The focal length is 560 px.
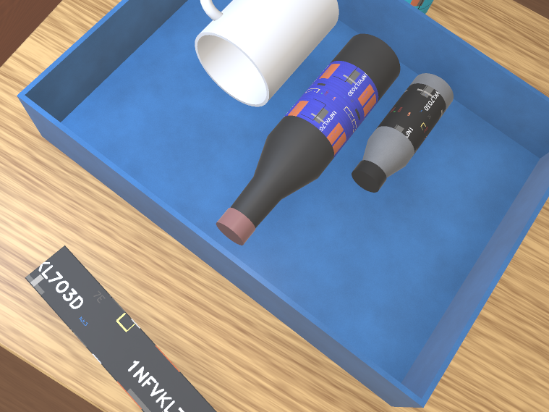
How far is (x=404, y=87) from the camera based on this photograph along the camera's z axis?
585mm

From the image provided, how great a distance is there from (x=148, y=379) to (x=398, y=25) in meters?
0.402

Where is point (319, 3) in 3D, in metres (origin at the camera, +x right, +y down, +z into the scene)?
(0.041, -0.185, 0.514)

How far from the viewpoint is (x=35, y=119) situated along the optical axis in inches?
18.96

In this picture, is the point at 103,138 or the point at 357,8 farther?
the point at 357,8

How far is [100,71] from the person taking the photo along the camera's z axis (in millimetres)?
532

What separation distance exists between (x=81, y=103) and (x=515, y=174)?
435mm

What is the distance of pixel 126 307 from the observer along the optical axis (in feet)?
1.584

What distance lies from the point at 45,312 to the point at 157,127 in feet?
0.640

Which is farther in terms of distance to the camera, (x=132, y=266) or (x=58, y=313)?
(x=132, y=266)

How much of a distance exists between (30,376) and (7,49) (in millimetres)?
654

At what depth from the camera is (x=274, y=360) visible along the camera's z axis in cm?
48.3

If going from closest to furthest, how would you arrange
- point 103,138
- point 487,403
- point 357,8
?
point 487,403 < point 103,138 < point 357,8

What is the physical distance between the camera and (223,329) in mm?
486

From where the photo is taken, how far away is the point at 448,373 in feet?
1.628

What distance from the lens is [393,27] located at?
56.2 cm

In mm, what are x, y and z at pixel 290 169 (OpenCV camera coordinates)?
(14, -31, 484)

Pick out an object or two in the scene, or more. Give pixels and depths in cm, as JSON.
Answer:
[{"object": "bottle", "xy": [403, 130], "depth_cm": 51.8}, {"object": "box", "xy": [118, 342], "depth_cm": 43.7}]
